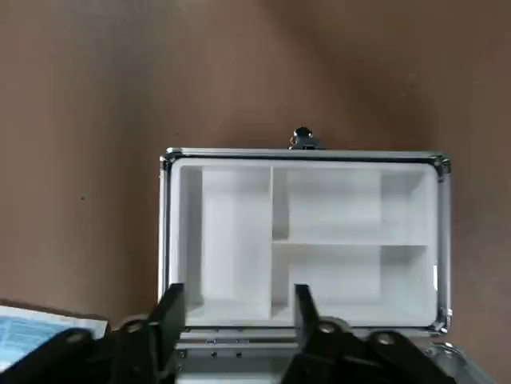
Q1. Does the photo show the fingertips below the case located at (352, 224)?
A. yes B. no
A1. A

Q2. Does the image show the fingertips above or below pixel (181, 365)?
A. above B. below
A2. A

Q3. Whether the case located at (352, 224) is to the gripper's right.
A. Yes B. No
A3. A

